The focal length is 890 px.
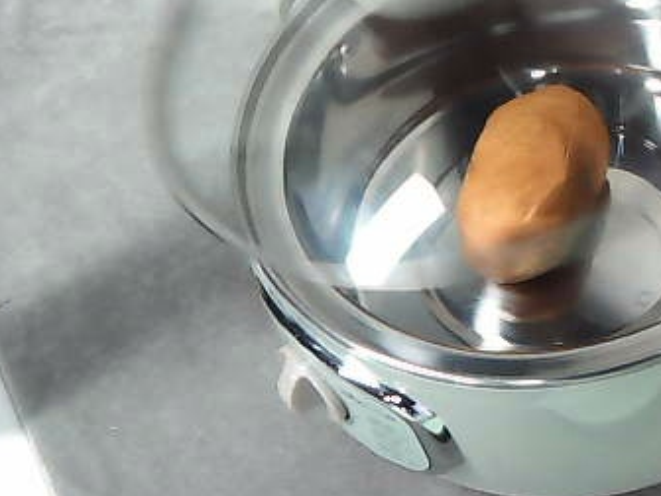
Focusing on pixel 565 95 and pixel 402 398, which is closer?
pixel 402 398

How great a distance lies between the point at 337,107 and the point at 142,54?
0.266 m

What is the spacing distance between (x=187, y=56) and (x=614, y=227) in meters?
0.328

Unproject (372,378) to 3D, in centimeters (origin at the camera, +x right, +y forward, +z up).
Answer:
(1.5, 31.5, -4.7)

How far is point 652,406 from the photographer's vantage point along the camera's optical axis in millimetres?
289

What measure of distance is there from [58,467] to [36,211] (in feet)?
0.593

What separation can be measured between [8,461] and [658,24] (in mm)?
391

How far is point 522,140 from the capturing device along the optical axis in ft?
1.203

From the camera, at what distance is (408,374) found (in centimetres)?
29.9

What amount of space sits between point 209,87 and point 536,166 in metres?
0.293

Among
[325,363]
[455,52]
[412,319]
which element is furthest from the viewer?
[455,52]

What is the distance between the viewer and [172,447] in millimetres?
462

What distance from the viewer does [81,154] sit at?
0.602 metres

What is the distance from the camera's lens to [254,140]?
37.8cm

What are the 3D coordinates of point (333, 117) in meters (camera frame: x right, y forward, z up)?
(0.002, 0.417, 0.060)

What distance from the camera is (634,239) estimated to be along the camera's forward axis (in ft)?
1.337

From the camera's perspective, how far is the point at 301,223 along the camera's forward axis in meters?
0.379

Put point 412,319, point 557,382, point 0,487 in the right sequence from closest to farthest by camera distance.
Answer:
point 557,382, point 412,319, point 0,487

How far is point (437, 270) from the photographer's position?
424 millimetres

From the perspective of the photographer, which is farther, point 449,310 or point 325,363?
point 449,310

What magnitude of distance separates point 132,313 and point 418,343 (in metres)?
0.257

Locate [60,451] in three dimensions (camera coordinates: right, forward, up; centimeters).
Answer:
(-14.3, 48.1, -10.9)

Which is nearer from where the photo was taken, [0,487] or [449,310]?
[449,310]
